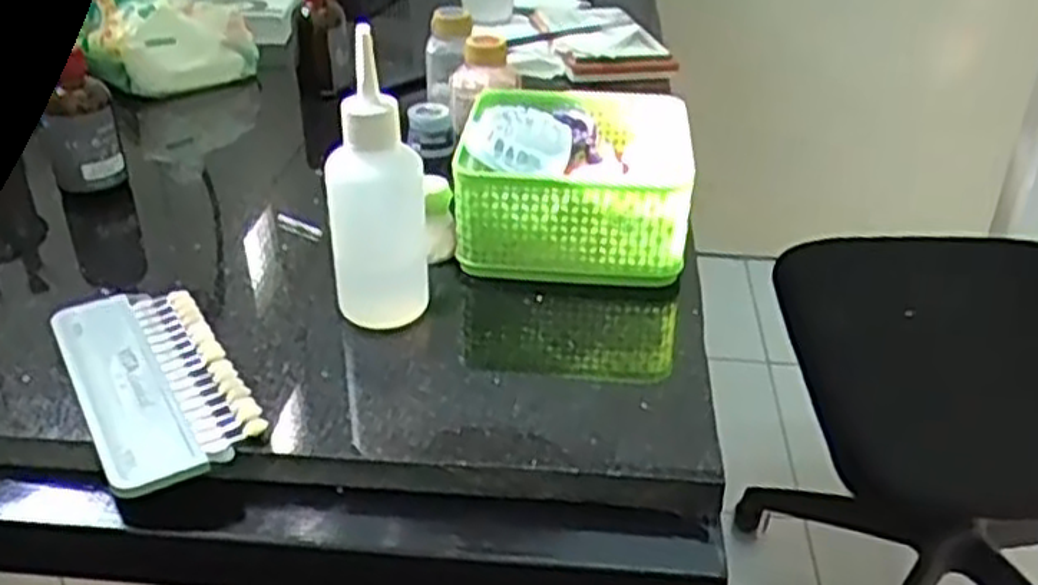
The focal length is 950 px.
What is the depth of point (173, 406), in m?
0.443
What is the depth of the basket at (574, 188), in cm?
56.7
